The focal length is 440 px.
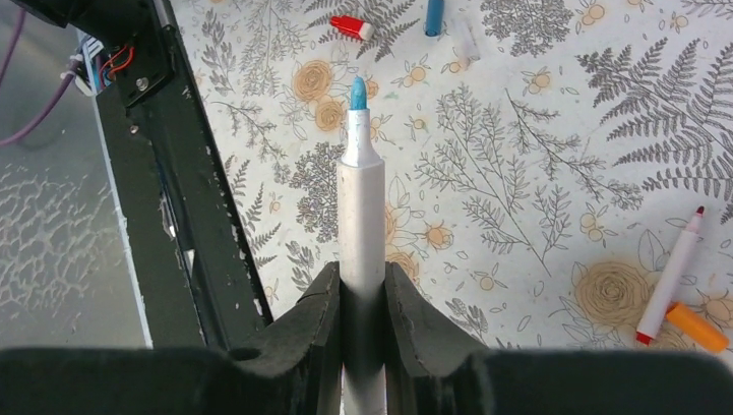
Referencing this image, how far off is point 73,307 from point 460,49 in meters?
0.454

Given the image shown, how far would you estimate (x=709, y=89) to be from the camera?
10.77 inches

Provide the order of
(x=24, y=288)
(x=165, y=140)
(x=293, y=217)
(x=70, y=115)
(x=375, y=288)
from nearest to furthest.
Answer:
(x=375, y=288), (x=293, y=217), (x=165, y=140), (x=24, y=288), (x=70, y=115)

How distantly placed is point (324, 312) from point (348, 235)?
2.4cm

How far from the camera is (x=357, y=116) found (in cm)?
11.0

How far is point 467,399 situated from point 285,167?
1.188 ft

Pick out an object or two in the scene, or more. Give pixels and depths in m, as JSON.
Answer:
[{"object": "white pen", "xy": [361, 197], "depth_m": 0.111}, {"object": "orange cap", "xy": [697, 327], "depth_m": 0.243}]

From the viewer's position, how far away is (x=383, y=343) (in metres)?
0.125

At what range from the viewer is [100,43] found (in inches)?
20.97

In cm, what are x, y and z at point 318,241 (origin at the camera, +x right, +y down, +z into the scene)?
(-3.9, 2.8, 35.8)

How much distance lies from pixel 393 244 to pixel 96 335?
322 millimetres

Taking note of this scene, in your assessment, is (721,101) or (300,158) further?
(300,158)

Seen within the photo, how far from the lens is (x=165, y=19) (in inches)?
19.34

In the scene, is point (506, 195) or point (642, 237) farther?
point (506, 195)

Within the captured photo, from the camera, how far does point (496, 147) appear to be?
31.8 centimetres

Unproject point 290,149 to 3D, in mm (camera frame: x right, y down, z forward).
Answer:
(-67, -51, 389)

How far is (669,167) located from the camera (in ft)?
0.895

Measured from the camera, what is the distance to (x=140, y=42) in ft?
1.599
